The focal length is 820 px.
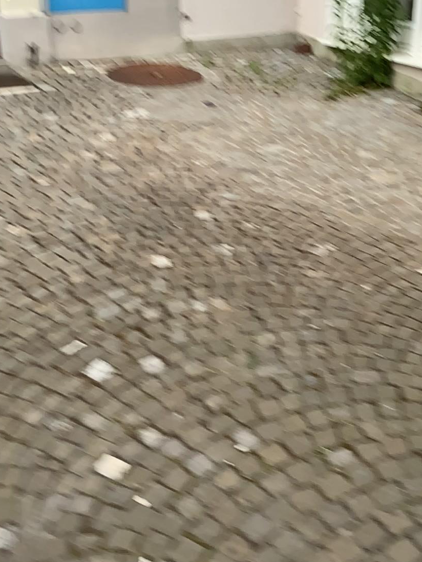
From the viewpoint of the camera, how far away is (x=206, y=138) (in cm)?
455

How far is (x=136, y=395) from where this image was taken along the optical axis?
2.52m

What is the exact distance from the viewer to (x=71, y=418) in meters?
2.43

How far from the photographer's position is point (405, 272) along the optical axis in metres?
3.25

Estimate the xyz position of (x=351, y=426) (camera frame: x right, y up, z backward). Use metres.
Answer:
(0.41, -0.42, -2.41)

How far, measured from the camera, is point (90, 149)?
4310 millimetres

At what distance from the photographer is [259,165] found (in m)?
4.22

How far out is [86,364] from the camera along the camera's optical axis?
8.71 ft

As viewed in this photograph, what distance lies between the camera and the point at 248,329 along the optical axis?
285 cm

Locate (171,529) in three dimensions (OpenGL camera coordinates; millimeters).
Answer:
(-96, -610, -2059)

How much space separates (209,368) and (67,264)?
860mm

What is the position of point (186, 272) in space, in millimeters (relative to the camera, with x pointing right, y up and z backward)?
(-94, 34, -3188)

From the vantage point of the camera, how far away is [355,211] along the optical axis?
12.3 ft
